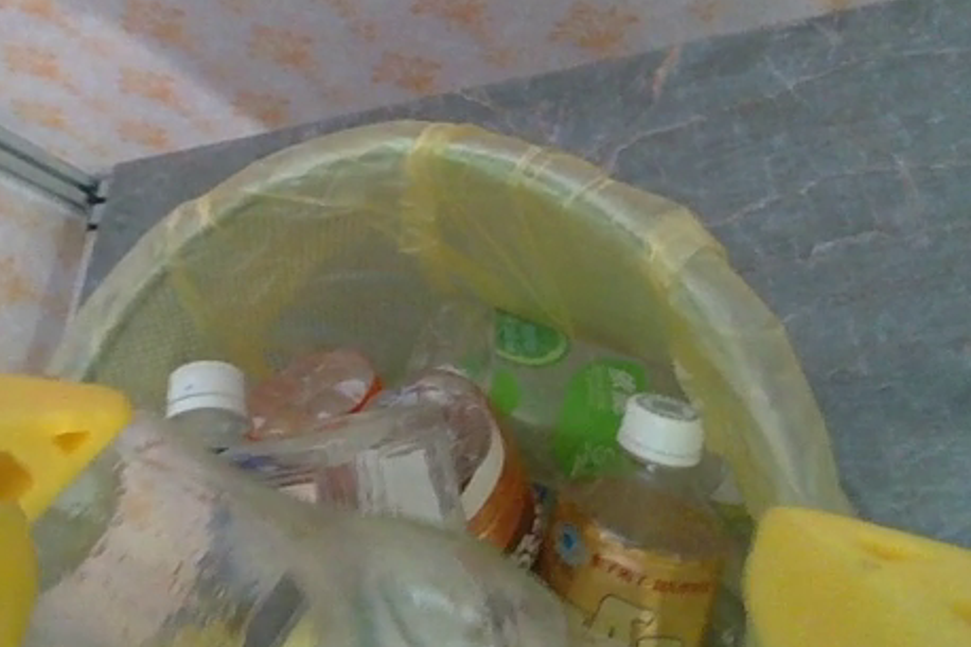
**The bin seen at (336,238) is the target. Which way does the green label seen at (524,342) have to move in the image to reach it, right or left? Answer in JSON.**
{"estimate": "left"}

**Going by the photo, to move the bottle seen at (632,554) to where the bin seen at (336,238) is, would you go right or left? Answer in JSON.**
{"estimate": "left"}

**With respect to the picture, does the green label head down or up to reach the bin seen at (336,238)? Answer in JSON.**
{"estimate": "up"}

**To drag the green label across to the bottle, does it go up or down in the image? Answer in JSON.**
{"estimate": "down"}

